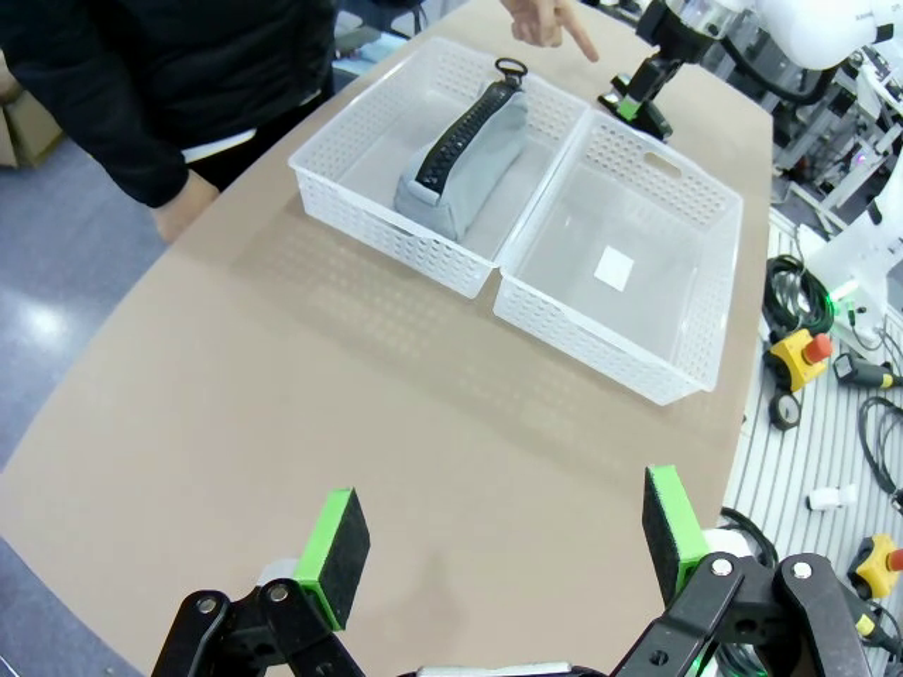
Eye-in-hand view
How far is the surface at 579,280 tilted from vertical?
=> Roughly 89 deg
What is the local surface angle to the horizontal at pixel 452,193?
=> Roughly 68 deg
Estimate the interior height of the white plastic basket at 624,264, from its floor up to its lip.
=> Roughly 7 cm
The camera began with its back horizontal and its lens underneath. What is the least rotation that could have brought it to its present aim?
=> Roughly 28 deg
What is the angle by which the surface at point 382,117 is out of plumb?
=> Roughly 8 deg
